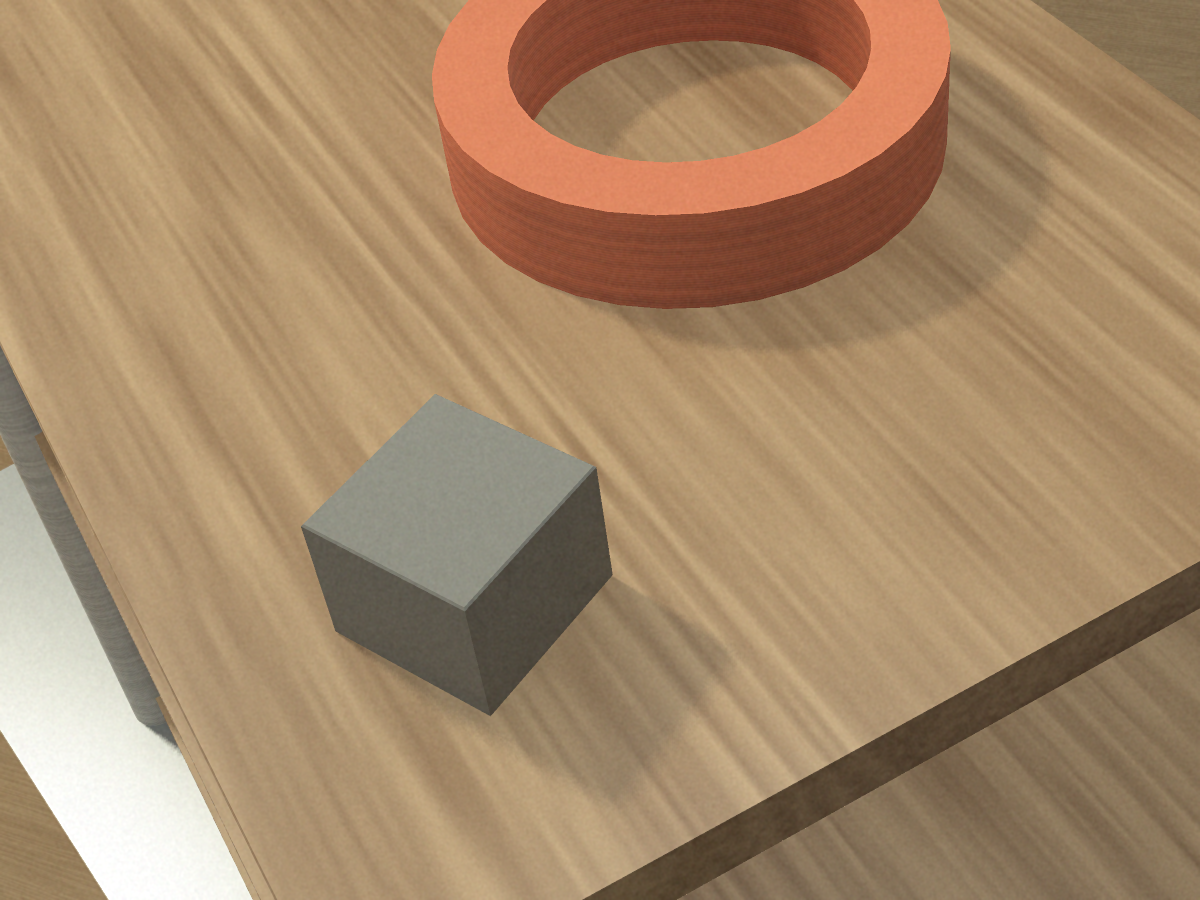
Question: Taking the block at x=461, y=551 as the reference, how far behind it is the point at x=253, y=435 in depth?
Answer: Approx. 64 millimeters.

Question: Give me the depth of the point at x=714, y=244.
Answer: Approx. 360 millimeters.

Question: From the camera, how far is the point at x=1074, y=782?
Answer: Approx. 441 millimeters.

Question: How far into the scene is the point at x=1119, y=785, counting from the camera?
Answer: Approx. 440 millimeters.

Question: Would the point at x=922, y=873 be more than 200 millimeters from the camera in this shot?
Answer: Yep.

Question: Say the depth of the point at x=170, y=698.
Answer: Approx. 486 millimeters.

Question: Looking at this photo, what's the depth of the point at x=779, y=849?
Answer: Approx. 437 millimeters.

